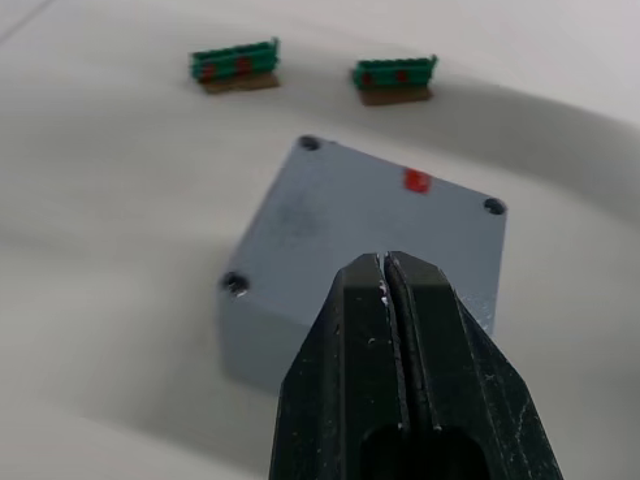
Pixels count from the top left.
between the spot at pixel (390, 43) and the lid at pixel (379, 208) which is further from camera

the spot at pixel (390, 43)

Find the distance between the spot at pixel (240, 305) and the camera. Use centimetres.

about 12.8 cm

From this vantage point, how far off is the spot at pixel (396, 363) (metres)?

about 0.063 m

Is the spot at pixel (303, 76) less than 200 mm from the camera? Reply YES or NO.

NO

